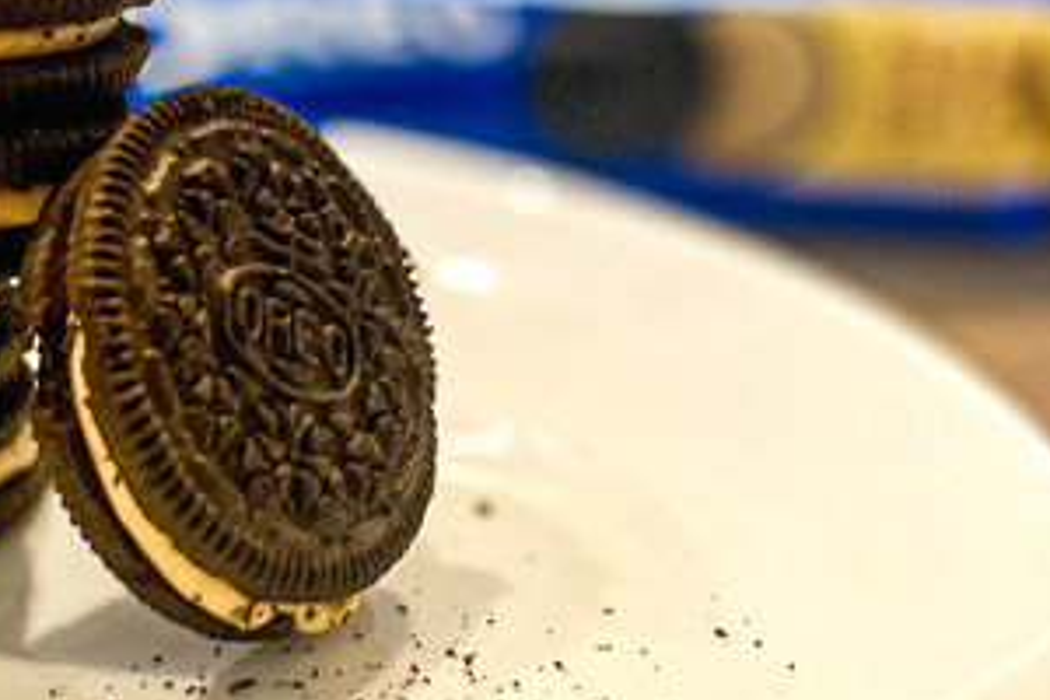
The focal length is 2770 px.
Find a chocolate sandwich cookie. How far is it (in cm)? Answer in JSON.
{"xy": [229, 369], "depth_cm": 22.7}
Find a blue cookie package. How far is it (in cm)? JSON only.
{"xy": [687, 15], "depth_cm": 37.7}
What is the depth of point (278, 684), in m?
0.236
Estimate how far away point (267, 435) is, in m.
0.228
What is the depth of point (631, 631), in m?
0.245
